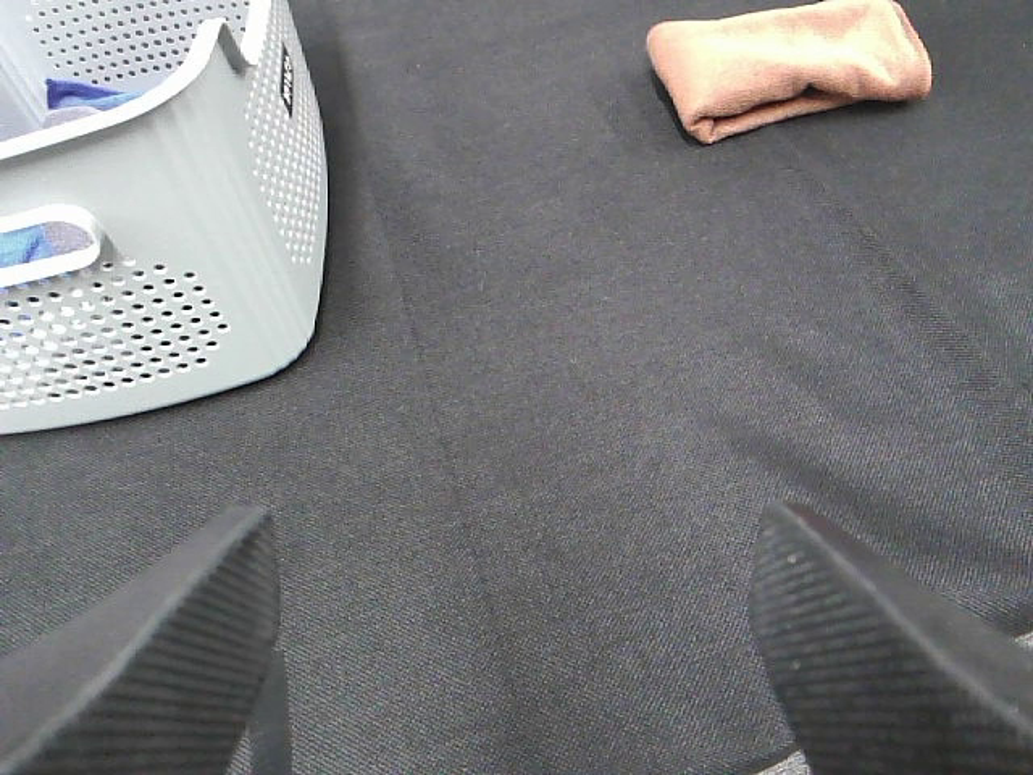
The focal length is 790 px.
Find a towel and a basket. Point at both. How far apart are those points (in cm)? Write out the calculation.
Towel: at (791, 67), depth ≈ 54.4 cm
Basket: at (147, 241), depth ≈ 36.2 cm
Difference in the image plane ≈ 38.1 cm
Depth difference = 54.4 - 36.2 = 18.2 cm
Total distance = √(difference in the image plane² + depth difference²) = √(38.1² + 18.2²) = 42.2 cm
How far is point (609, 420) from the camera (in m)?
0.418
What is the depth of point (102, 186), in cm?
33.3
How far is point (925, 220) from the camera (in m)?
0.486
